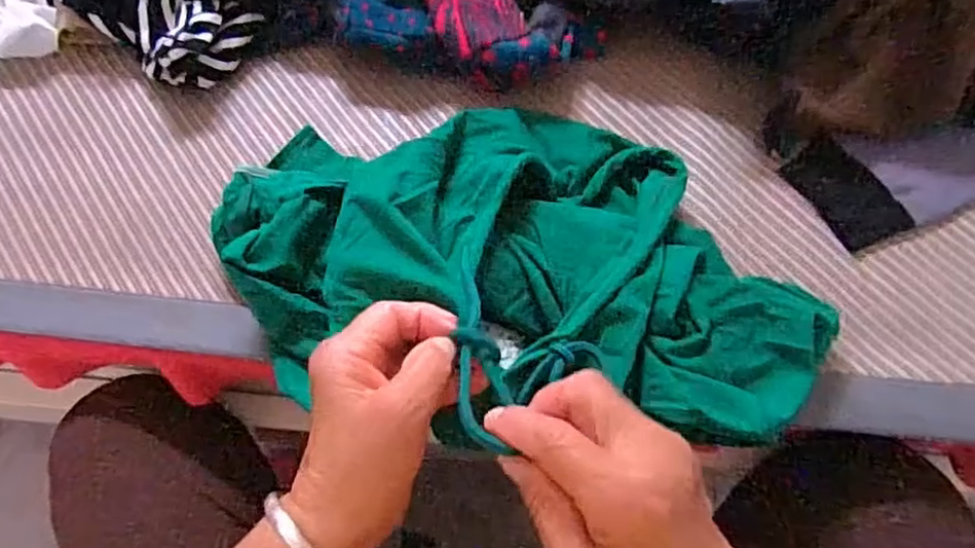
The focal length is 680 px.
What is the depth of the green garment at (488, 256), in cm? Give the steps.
Opposite edges: (259, 325), (836, 309)
Real size ≈ 38.0 cm
Apparent size = √((836 - 259)² + (325 - 309)²) = 577 px
Distance from the camera = focal length × real size / apparent size = 680 × 38.0 / 577 = 44.8 cm
